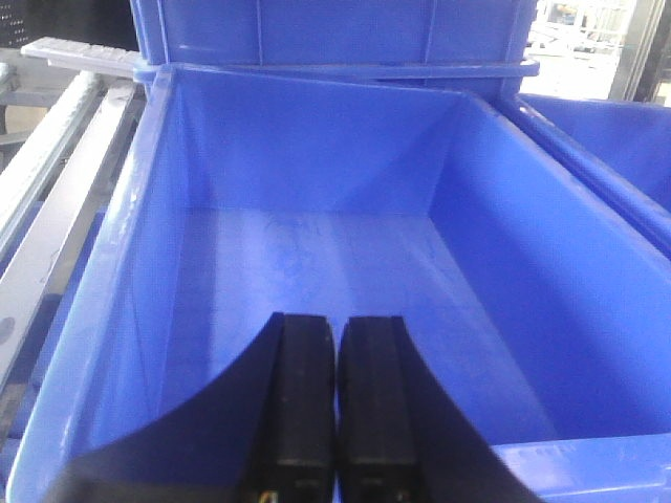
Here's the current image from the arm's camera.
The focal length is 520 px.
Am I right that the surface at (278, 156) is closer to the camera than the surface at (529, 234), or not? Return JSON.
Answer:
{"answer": false}
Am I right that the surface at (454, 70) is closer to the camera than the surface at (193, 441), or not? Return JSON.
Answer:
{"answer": false}
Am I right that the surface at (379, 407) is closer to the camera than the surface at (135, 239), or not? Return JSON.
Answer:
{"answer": true}
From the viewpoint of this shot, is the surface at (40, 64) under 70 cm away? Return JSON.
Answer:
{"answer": false}
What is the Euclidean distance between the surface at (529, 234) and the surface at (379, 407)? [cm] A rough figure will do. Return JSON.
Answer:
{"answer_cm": 41}
